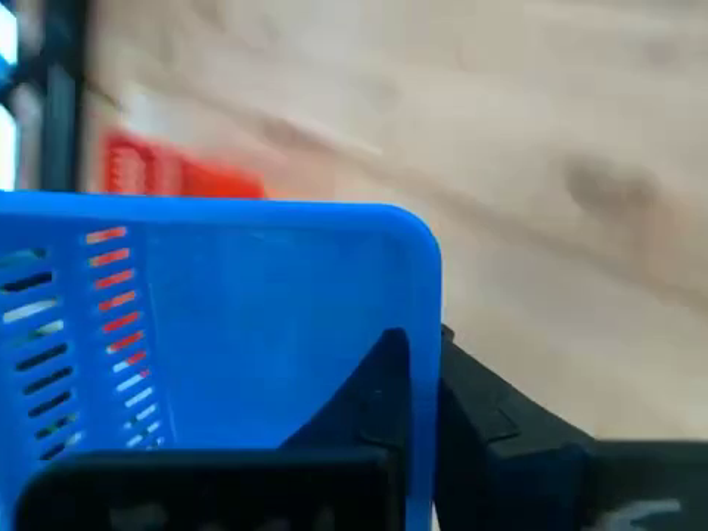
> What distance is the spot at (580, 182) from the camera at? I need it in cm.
18.7 cm
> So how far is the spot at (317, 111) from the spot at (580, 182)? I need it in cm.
15.0 cm
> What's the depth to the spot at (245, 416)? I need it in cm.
16.5 cm
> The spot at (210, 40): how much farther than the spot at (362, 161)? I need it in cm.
7.3 cm
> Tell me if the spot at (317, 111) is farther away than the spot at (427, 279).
Yes
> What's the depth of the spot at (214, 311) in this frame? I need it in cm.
15.9 cm
